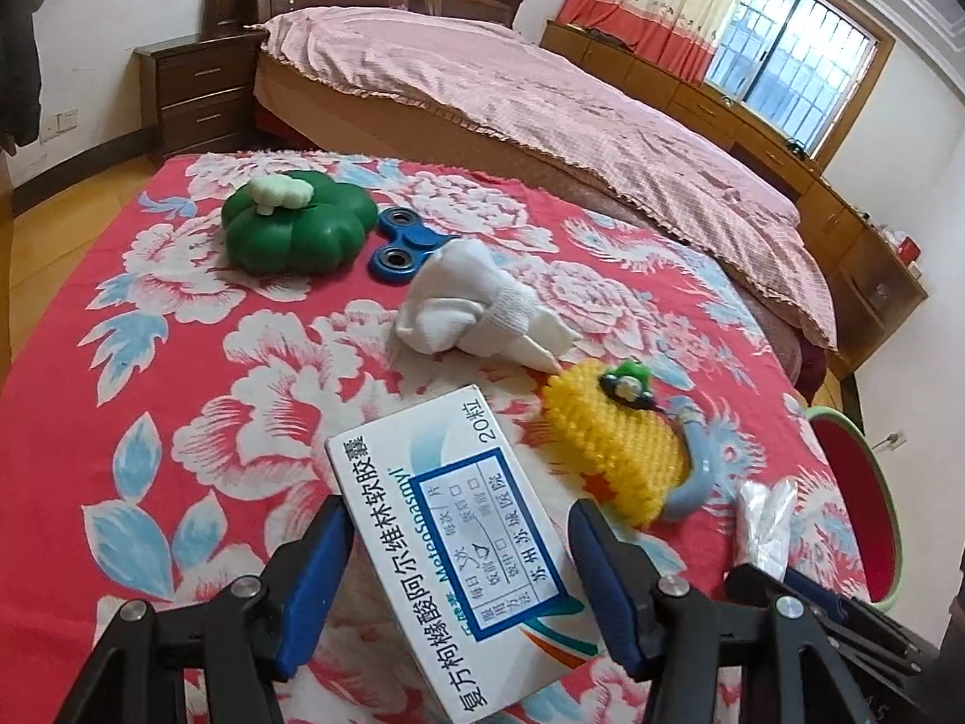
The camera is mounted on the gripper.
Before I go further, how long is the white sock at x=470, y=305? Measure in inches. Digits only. 2.8
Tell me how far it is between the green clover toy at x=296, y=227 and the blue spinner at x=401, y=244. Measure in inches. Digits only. 2.6
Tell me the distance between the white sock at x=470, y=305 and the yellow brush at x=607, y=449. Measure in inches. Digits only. 3.4
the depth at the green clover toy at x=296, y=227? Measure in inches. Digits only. 7.6
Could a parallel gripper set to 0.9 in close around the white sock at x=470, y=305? No
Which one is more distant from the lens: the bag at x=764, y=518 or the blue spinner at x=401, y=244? blue spinner
